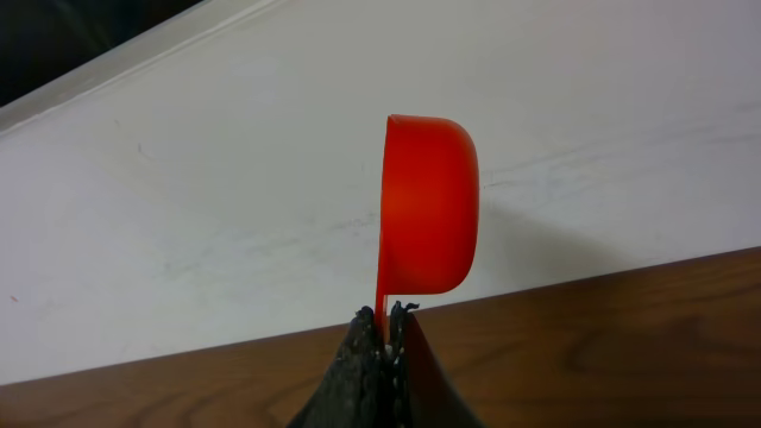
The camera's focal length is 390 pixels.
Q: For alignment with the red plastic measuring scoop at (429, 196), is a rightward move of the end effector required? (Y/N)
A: Y.
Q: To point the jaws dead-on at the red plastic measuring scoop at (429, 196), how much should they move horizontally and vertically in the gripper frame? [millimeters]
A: Move 13 mm to the right and 35 mm up.
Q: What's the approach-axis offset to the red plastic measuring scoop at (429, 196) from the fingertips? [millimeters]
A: It's 15 mm.
